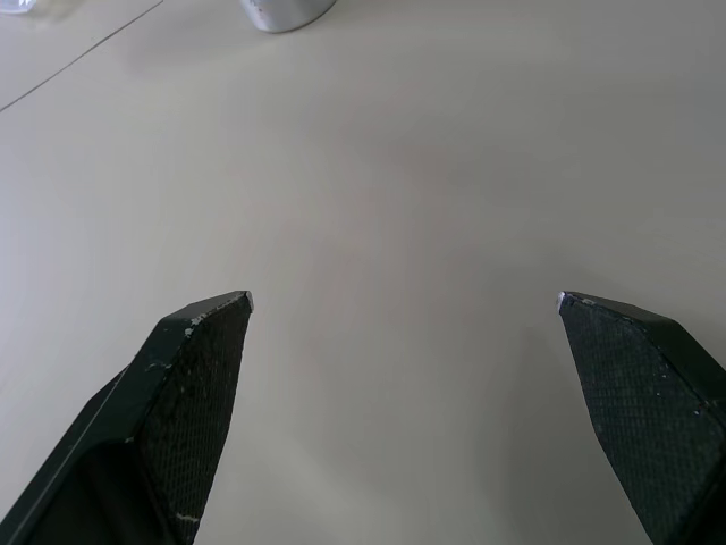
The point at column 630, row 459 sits 7.4 centimeters from the camera.
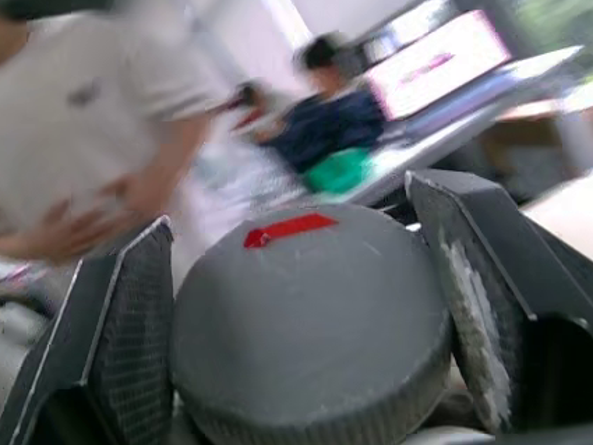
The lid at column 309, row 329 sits 8.6 centimeters from the camera.
